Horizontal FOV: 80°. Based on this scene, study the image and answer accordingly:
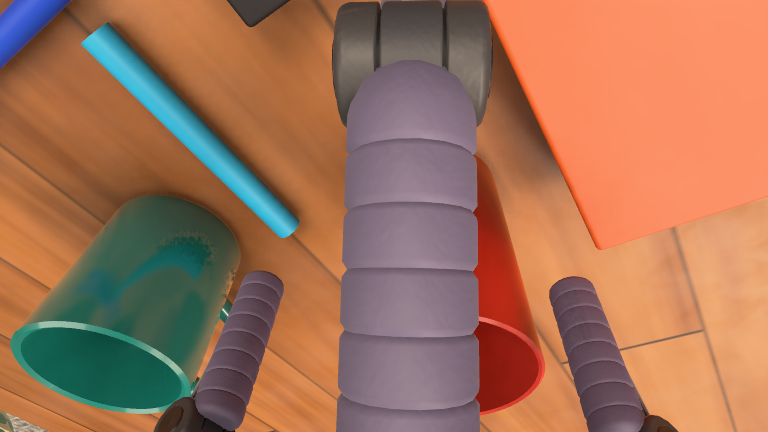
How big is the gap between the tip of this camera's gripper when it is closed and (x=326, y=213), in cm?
12.0

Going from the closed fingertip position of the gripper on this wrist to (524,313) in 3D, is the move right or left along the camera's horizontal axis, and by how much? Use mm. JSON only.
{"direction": "right", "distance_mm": 36}

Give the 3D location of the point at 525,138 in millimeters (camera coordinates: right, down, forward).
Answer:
(64, -35, 207)

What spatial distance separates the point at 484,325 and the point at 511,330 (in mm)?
60

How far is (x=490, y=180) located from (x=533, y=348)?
85 mm

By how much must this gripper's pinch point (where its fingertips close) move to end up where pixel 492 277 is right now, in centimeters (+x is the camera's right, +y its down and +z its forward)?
(2.7, 2.0, 1.6)

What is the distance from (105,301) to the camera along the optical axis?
0.187 meters

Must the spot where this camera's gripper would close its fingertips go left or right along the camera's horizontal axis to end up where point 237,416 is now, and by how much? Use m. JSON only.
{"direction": "left", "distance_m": 0.046}

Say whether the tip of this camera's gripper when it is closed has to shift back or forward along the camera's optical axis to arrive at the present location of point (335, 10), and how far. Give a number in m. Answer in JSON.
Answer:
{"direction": "forward", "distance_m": 0.043}

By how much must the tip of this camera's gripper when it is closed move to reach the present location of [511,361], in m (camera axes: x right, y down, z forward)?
(0.040, 0.055, 0.041)

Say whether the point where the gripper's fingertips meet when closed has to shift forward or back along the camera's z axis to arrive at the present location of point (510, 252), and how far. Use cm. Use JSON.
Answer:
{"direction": "forward", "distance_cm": 3.8}

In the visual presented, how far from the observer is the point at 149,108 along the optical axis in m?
0.195

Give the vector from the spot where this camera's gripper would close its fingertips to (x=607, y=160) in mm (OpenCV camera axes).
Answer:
(66, -19, 21)

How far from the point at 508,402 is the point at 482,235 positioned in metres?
0.062

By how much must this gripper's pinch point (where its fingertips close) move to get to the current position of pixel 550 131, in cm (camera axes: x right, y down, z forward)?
(4.5, -2.7, 1.5)

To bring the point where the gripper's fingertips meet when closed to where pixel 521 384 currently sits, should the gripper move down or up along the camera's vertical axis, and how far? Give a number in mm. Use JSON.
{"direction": "down", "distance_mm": 60}

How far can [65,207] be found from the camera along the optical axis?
256mm

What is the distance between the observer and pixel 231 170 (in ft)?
0.706

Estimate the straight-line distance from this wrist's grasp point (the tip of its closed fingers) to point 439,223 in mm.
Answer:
91

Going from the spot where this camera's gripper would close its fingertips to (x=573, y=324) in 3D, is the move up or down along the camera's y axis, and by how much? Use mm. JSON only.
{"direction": "down", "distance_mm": 31}
